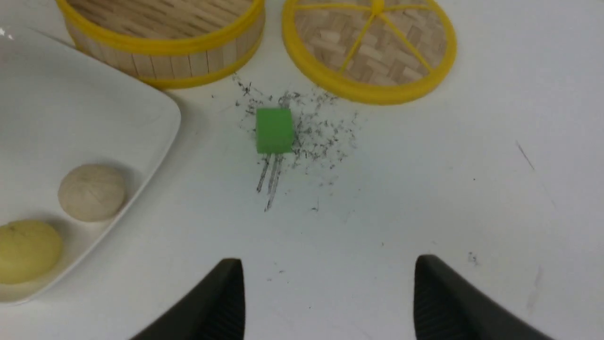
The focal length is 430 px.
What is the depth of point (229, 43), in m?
0.445
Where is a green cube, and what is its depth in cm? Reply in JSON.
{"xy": [273, 118], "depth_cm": 42.3}
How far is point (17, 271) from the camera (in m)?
0.322
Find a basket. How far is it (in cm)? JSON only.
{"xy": [179, 43], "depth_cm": 41.2}
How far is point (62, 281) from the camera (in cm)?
35.2
